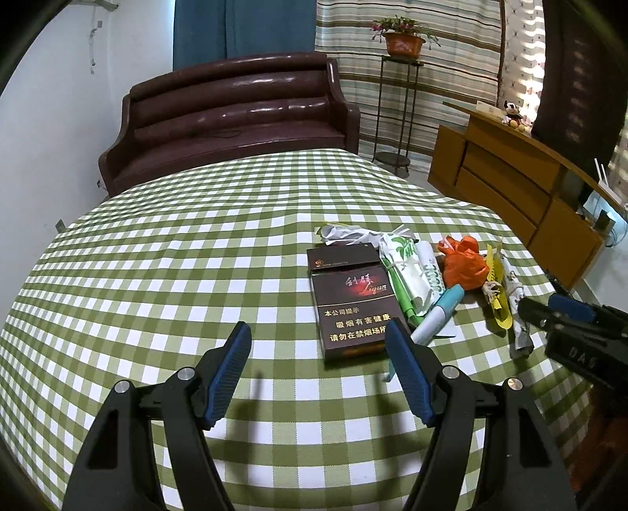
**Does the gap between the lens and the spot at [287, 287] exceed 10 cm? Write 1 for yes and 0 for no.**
1

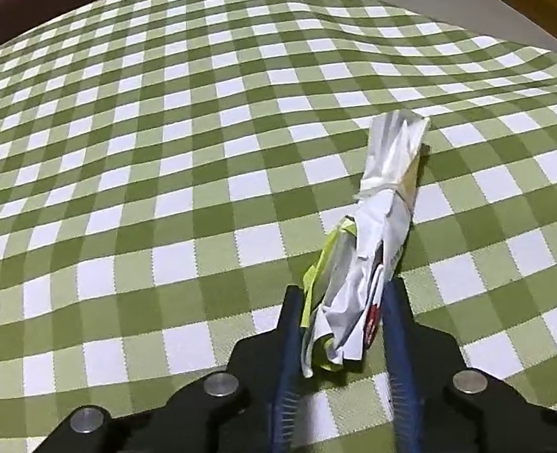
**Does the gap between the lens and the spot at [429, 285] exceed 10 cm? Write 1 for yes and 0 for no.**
1

